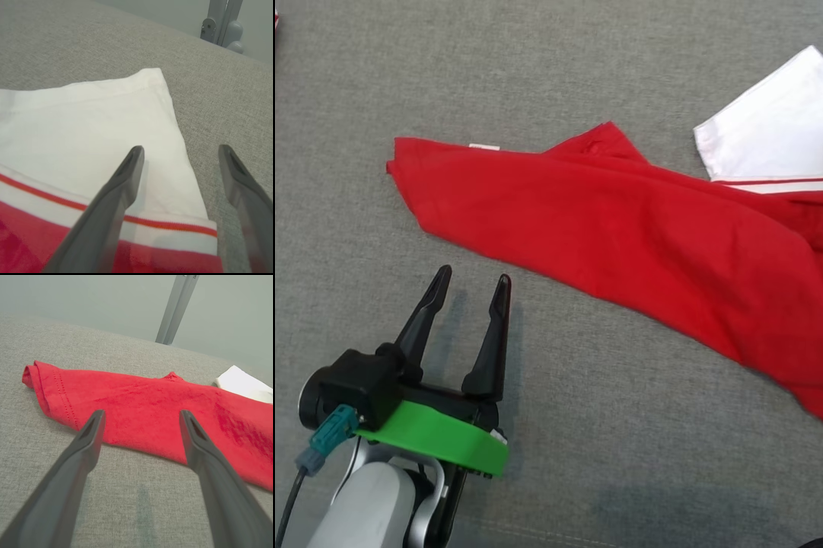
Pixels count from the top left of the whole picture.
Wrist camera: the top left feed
Pixel (259, 246) has a depth from the camera of 6 cm.
With pixel (271, 241) set to zero depth, pixel (122, 184) sits at 3 cm.
From where the picture was taken, pixel (66, 249) is about 6 cm away.
